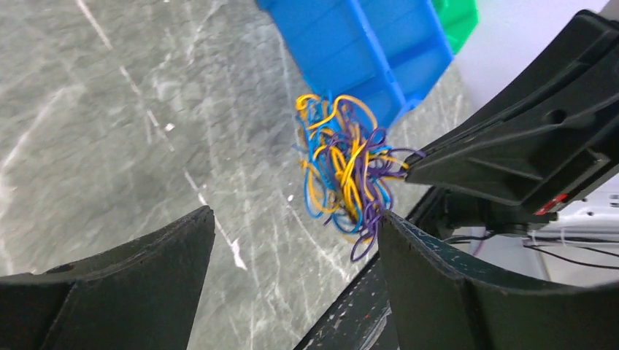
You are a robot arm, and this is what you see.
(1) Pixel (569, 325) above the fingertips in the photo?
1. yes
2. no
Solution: 2
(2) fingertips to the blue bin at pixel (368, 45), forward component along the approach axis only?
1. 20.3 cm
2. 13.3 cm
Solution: 1
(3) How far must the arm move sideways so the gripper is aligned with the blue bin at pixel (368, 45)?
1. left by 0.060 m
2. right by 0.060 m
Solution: 2
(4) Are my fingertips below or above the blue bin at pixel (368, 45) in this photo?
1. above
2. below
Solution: 2
